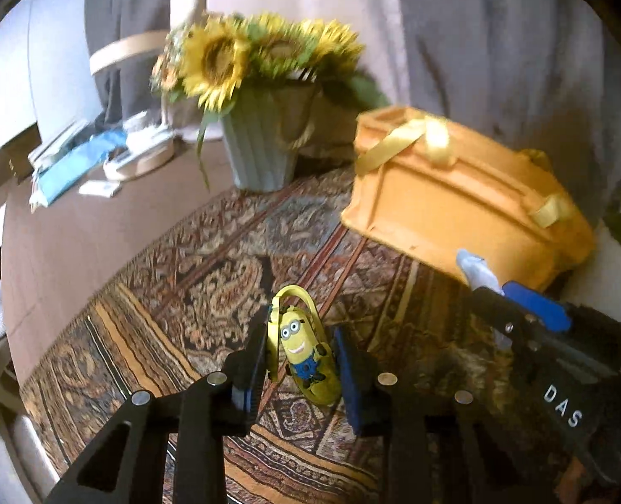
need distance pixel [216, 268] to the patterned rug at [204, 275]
approx. 1.6 cm
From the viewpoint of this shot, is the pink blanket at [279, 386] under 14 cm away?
I can't see the pink blanket here.
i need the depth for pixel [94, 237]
approx. 29.3 cm
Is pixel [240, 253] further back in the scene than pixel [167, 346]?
yes
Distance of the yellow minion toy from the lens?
approx. 10.1 cm
